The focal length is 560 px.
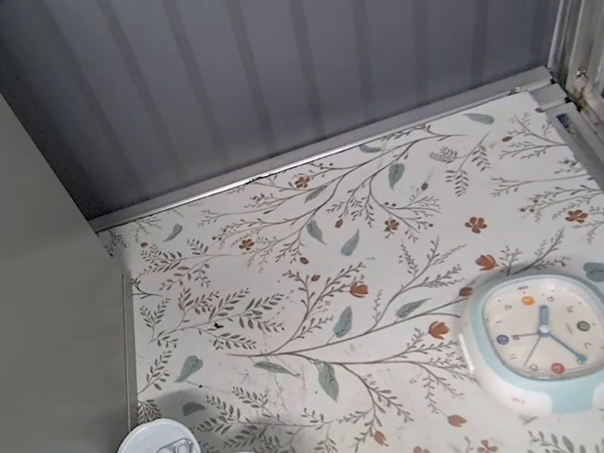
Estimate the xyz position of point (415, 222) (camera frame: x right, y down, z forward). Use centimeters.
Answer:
(9.9, -0.1, 58.7)

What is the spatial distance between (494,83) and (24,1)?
499mm

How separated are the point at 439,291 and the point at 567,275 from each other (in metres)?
0.092

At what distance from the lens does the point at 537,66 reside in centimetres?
70.5

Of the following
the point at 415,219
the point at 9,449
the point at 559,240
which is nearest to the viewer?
the point at 9,449

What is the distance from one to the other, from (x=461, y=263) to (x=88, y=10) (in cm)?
40.8

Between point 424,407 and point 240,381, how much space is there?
0.154 meters

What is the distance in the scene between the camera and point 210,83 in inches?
24.00

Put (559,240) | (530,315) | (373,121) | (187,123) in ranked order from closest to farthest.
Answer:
(530,315), (559,240), (187,123), (373,121)

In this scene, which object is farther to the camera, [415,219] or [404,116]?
[404,116]

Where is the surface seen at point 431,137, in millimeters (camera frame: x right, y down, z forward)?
(123, -84, 648)

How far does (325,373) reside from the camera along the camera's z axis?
505mm

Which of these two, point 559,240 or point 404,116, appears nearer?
point 559,240

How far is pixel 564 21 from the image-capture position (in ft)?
2.166

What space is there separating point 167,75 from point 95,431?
1.154 ft

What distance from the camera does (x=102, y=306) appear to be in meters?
0.496

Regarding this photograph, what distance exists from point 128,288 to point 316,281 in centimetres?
20.3

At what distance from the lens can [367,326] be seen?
527 millimetres

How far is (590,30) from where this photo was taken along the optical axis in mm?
656

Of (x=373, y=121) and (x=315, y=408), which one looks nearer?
(x=315, y=408)

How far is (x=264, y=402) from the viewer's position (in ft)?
1.628

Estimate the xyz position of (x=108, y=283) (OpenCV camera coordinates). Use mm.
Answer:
(-193, 54, 526)

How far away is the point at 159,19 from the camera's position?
0.542 metres
